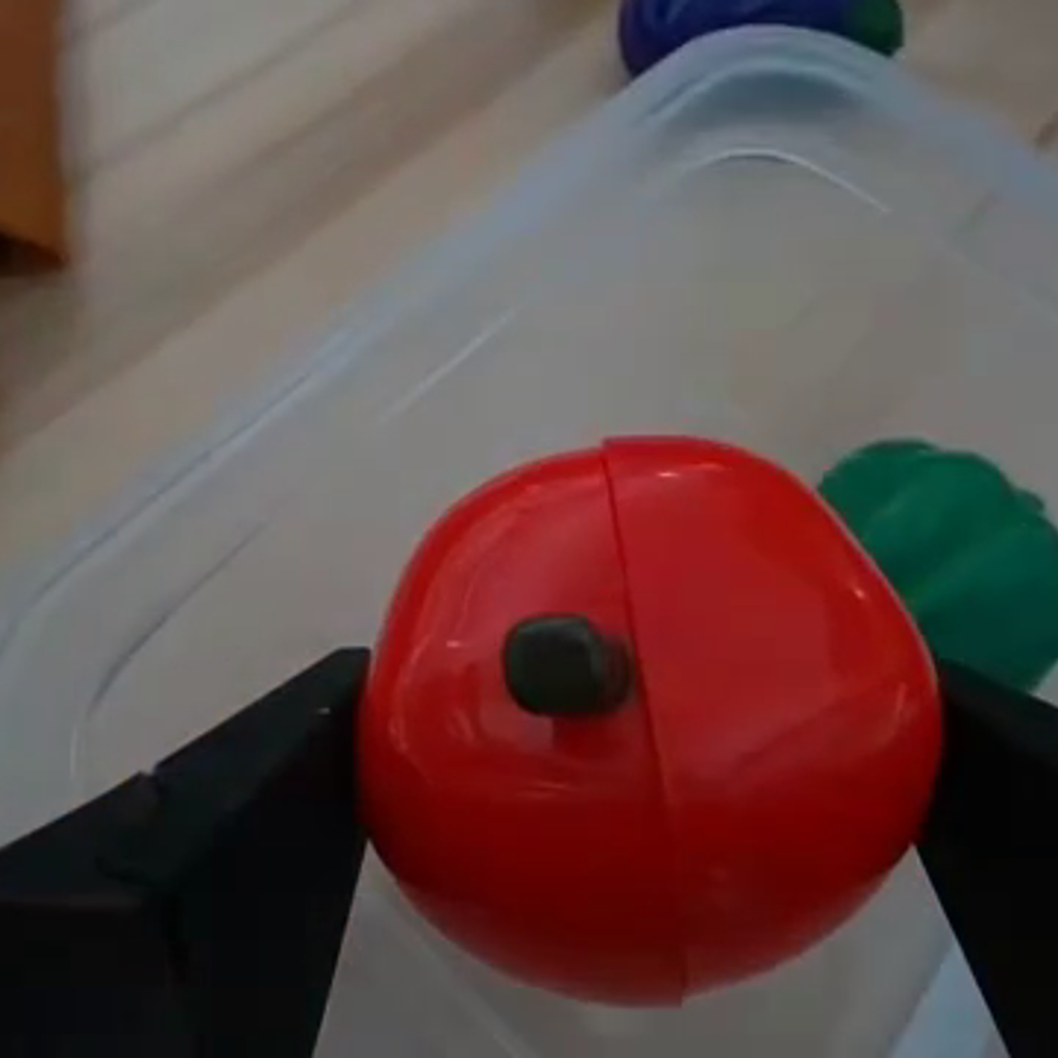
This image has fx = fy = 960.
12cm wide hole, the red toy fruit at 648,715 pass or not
Yes.
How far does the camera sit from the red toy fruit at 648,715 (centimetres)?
About 8.1cm.
